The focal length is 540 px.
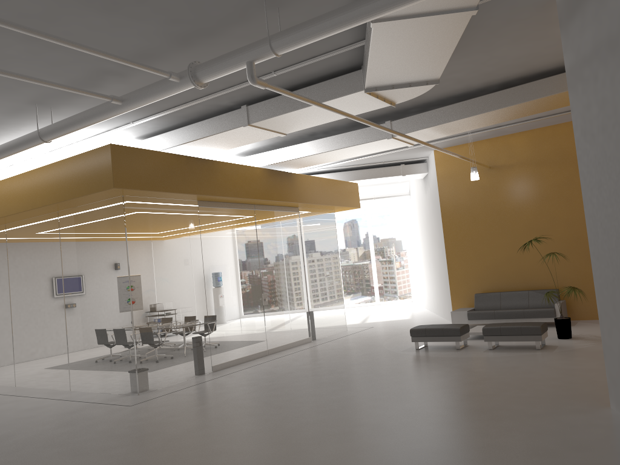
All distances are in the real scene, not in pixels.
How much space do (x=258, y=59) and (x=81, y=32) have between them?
1.92 metres

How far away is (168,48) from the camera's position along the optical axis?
629cm

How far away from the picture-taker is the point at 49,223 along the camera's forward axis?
10082 mm

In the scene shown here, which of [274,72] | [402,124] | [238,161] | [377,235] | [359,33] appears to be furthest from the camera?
[377,235]

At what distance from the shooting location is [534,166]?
12.6m

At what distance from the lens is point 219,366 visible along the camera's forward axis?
406 inches

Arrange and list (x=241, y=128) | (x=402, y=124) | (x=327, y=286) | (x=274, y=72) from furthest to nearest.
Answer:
(x=327, y=286)
(x=402, y=124)
(x=241, y=128)
(x=274, y=72)

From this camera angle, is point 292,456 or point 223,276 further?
point 223,276

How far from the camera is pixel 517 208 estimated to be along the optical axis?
1283 cm

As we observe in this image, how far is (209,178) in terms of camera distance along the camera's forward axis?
9979 millimetres

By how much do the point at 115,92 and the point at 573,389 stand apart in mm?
7149

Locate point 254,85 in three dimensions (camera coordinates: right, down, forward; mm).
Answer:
(-582, -1549, 5641)

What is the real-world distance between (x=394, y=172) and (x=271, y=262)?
5086 millimetres

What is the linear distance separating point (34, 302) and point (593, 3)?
10.2 m

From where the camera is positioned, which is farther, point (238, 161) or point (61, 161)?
point (238, 161)

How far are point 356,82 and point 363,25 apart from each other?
119 centimetres

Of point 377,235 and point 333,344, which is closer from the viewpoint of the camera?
point 333,344

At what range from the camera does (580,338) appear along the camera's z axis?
9.81 meters

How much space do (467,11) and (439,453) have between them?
13.6 feet

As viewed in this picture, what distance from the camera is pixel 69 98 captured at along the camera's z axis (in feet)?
25.0

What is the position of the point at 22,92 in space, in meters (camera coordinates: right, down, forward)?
(-3.87, -1.88, 7.22)

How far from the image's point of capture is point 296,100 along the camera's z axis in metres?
7.93

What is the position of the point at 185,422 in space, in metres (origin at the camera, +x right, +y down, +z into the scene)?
(-1.57, 2.39, 6.77)
